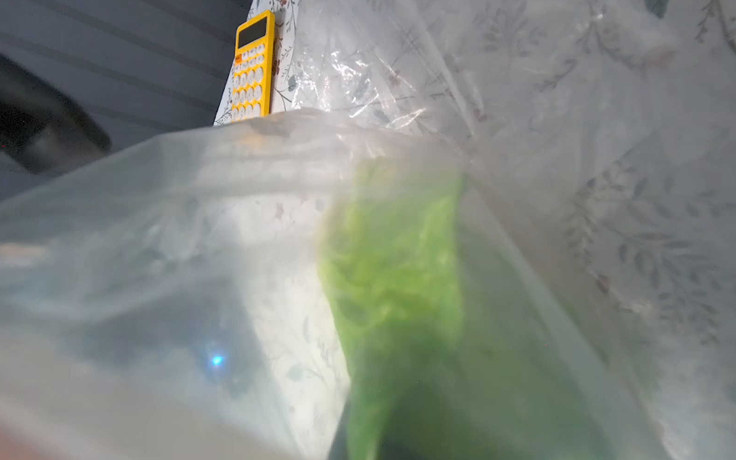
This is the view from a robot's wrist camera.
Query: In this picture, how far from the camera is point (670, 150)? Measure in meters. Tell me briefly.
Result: Somewhere near 0.132 meters.
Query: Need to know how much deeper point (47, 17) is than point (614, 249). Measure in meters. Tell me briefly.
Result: 0.256 meters more distance.
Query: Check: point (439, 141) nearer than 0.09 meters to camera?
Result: No.
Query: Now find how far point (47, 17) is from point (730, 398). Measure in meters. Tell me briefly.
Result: About 0.684 meters.
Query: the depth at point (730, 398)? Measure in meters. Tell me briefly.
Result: 0.118 meters.
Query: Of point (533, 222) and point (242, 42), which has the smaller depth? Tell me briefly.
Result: Point (533, 222) is in front.
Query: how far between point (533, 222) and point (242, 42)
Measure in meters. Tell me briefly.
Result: Roughly 0.406 meters.
